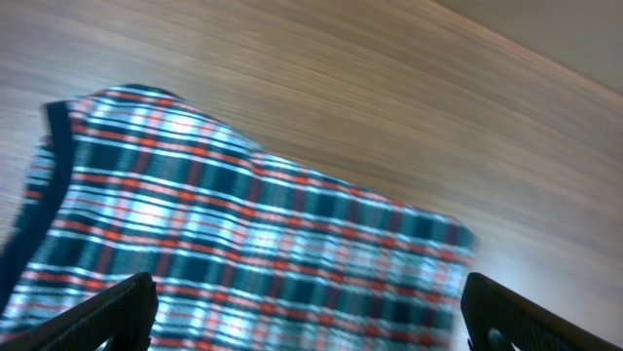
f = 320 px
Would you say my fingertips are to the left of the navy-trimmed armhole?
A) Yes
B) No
B) No
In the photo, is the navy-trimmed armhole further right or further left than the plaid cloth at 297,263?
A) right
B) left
B) left
